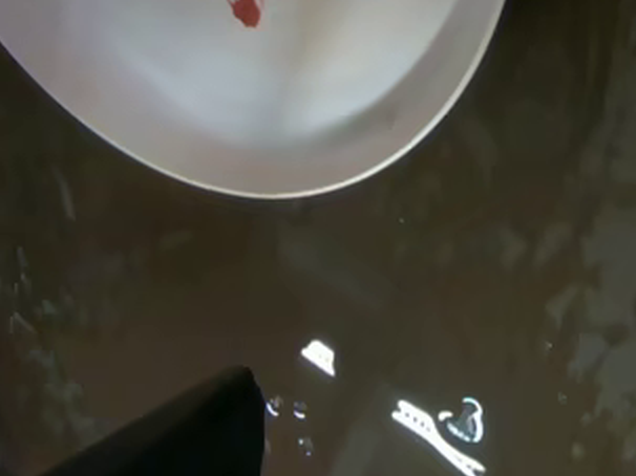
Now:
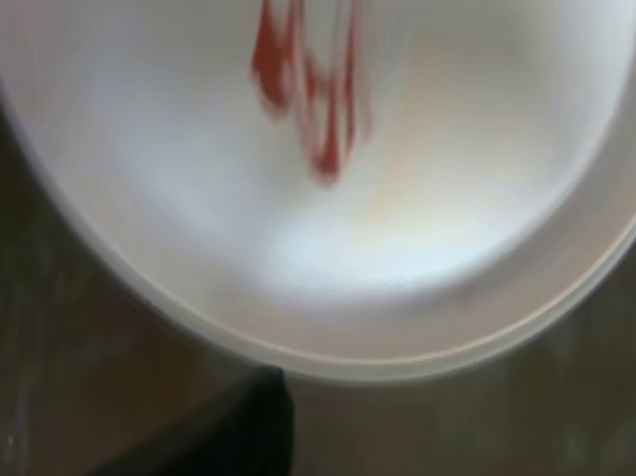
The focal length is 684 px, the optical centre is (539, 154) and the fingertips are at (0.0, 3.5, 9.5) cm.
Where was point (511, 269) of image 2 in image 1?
[419, 85]
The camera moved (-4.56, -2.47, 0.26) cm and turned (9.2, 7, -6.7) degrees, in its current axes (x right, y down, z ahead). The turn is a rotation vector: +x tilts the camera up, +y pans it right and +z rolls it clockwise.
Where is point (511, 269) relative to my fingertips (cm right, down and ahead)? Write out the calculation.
In image 1: (419, 85)
Lens distortion: small
With the camera's turn undone = (419, 85) rotated by (-9.2, -7, 6.7) degrees = (334, 176)
Parallax in x = 334 − 511 = -177 px
Pixels from centre = 334 − 539 = -205 px
Depth = (focal length × move right − pixels from centre × move ahead) / parallax = (684 × (-4.56) − (-205) × 0.26) / (-177) = (-3119.04 − (-53.3)) / (-177) = -3065.74 / (-177) = 17.3 cm
Right of the camera = (x − centre x) × depth / focal length = (511 − 539) × 17.3 / 684 = -0.7 cm
Down from the camera = (y − centre y) × depth / focal length = (269 − 154) × 17.3 / 684 = 2.9 cm
From the fingertips = (right, down, depth) − fingertips = (-0.7, 2.9, 17.3) − (0.0, 3.5, 9.5) = (-0.7, -0.6, 7.8) cm
Between the fingers? no
